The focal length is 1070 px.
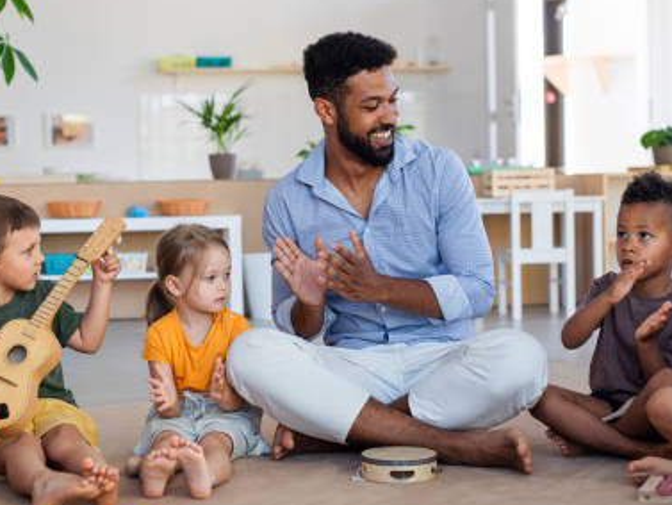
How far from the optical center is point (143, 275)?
17.5 ft

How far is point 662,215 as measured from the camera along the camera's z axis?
7.90 feet

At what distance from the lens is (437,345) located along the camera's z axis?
7.86 feet

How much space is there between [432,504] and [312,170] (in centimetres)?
86

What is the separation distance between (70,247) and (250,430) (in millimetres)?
3442

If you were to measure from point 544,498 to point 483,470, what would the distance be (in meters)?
0.24

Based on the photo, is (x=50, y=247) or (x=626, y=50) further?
(x=626, y=50)

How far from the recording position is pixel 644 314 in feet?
7.86

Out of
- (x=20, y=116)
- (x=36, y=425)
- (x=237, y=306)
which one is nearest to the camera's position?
(x=36, y=425)

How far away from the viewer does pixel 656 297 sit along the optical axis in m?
2.42

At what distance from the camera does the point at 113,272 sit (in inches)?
90.2

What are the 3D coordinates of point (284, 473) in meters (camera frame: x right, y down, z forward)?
(-0.11, 0.47, 2.29)

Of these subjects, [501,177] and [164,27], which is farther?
[164,27]

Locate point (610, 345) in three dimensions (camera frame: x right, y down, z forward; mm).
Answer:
(618, 208, 2447)

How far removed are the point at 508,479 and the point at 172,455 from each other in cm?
68

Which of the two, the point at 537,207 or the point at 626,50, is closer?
the point at 537,207

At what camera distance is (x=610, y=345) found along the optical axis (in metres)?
2.45

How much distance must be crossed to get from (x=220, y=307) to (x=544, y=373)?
71 centimetres

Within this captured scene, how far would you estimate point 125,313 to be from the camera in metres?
5.76

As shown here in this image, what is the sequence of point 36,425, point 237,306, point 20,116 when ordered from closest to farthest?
point 36,425 → point 237,306 → point 20,116

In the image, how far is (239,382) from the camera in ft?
7.53

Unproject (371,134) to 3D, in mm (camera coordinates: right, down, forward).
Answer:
(81, -267, 2430)

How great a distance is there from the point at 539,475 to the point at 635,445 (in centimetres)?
25
